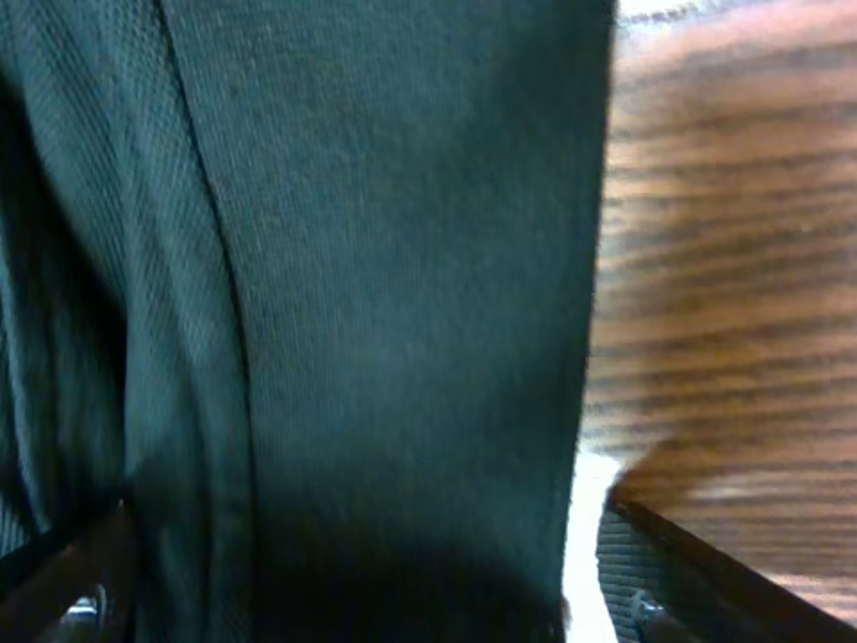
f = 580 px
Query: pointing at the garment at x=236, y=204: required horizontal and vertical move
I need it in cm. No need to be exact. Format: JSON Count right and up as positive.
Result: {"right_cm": -2, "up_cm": 5}
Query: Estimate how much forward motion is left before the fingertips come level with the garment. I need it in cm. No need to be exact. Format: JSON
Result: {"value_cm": 1}
